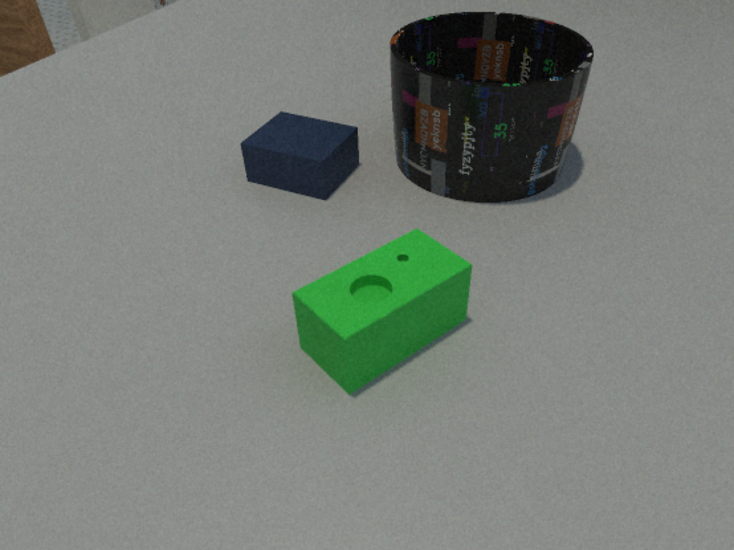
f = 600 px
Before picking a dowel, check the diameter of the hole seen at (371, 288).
approximately 0.019 meters
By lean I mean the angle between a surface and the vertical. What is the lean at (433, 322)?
approximately 0 deg
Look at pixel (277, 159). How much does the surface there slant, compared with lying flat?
approximately 89 deg
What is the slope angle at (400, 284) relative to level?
approximately 0 deg
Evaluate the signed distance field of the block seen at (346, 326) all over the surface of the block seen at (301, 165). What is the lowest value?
approximately 0.098 meters
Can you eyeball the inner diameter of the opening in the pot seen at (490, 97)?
approximately 0.117 meters
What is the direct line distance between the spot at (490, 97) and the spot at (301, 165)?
approximately 0.122 meters
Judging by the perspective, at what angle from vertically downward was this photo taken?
approximately 50 deg
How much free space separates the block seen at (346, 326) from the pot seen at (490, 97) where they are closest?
approximately 0.083 meters
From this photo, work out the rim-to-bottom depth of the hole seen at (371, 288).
approximately 0.006 meters
